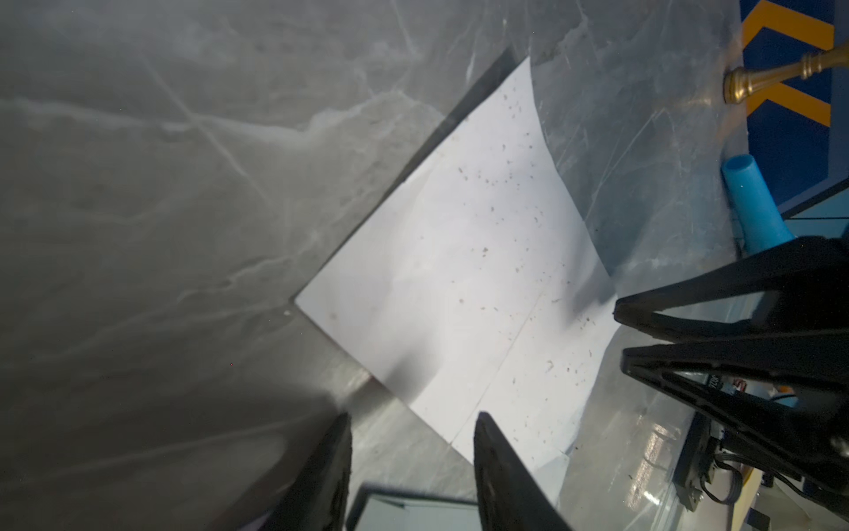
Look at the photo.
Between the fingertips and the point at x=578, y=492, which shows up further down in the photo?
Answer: the point at x=578, y=492
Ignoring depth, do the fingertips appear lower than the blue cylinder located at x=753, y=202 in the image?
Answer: yes
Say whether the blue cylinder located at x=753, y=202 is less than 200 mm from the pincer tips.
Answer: no
